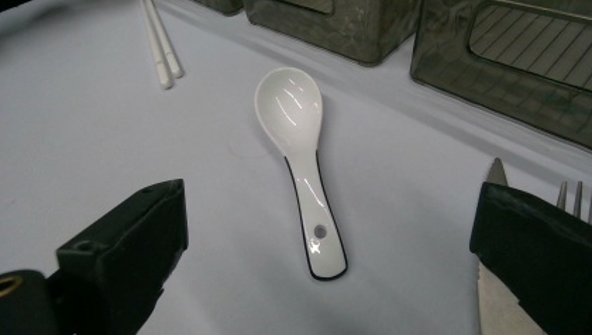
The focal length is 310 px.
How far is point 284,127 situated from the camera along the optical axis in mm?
198

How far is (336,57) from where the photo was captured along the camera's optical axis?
0.24 meters

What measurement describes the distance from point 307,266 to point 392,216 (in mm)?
48

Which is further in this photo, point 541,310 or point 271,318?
point 271,318

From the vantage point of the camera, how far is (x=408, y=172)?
0.539ft

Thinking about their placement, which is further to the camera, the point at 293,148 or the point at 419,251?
the point at 293,148

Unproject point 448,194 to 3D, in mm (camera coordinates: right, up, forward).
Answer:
(76, -14, 152)

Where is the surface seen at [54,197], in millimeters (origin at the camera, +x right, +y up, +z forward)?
(-154, -19, 194)

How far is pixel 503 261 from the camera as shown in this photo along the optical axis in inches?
2.95

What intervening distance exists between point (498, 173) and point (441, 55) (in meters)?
0.08

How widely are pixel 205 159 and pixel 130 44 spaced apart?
0.20 metres

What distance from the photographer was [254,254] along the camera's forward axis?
149 mm

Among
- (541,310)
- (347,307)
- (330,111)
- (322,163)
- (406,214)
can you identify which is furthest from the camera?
(330,111)

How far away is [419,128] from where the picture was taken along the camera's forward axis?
18.2cm

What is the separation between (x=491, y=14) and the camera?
0.15 meters

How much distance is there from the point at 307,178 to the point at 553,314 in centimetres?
12.0

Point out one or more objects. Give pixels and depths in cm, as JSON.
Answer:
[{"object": "white spoon", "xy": [302, 161], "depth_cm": 18.0}]

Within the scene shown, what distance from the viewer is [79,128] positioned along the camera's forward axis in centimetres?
23.5
